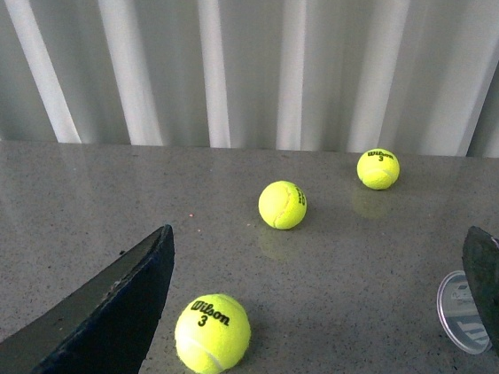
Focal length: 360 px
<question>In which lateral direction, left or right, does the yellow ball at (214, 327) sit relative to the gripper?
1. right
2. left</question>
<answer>2</answer>
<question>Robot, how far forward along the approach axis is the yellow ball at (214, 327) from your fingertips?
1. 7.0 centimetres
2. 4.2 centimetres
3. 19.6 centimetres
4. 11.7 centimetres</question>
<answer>4</answer>
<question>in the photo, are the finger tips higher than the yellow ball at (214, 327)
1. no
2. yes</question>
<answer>2</answer>
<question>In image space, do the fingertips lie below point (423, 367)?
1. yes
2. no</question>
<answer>2</answer>
